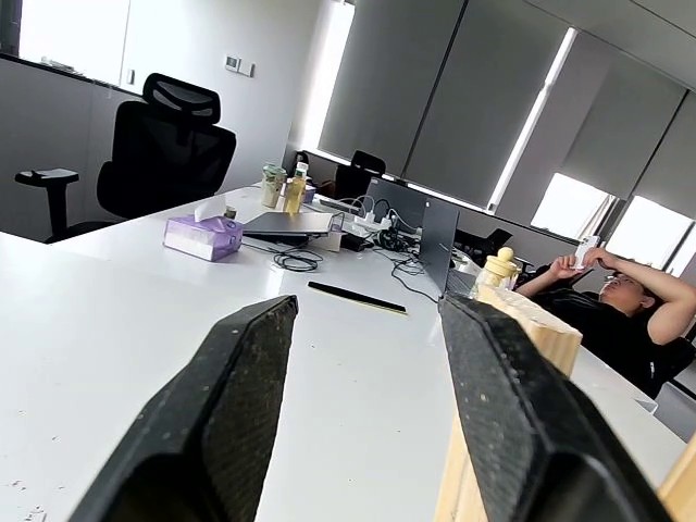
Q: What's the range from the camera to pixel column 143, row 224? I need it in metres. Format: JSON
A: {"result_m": 0.69}
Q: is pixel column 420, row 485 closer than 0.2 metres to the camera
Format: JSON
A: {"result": false}
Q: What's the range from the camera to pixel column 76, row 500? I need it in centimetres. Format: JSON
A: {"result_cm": 21}
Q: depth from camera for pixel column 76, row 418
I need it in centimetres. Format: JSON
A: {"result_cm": 26}
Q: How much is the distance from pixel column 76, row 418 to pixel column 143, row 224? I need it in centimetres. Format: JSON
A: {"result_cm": 53}
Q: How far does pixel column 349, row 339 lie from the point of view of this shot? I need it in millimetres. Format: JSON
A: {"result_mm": 523}
